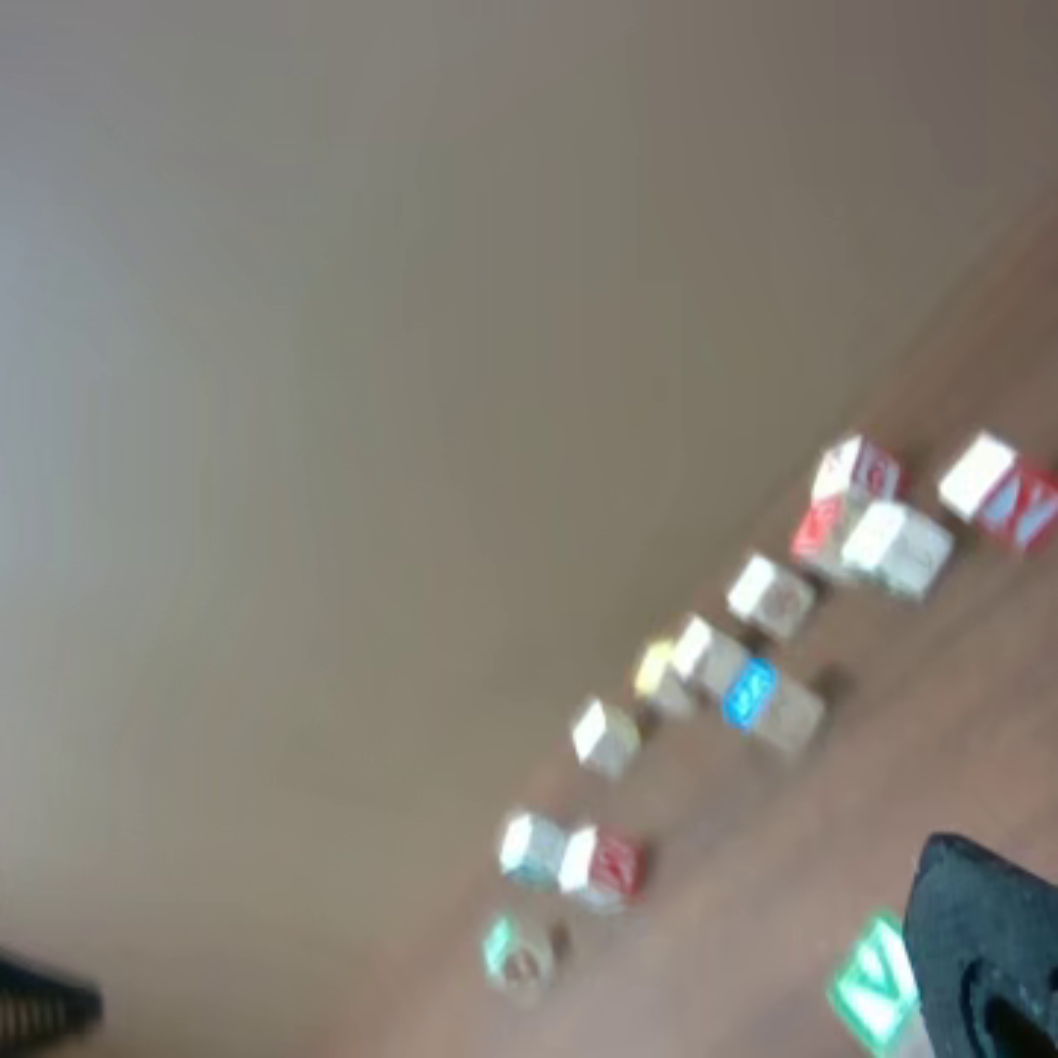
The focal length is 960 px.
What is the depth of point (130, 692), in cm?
78.2
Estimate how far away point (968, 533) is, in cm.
41.6
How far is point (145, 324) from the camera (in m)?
0.631
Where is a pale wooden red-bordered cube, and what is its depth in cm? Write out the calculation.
Pixel: (1003, 495)
Endpoints: (982, 528), (1025, 461)
Span in pixels = sqrt((1025 - 982)^2 + (528 - 461)^2) = 80 px
Physical span: about 3.0 cm
Depth = focal length * physical span / span in pixels = 960 * 3.0 / 80 = 36.0 cm
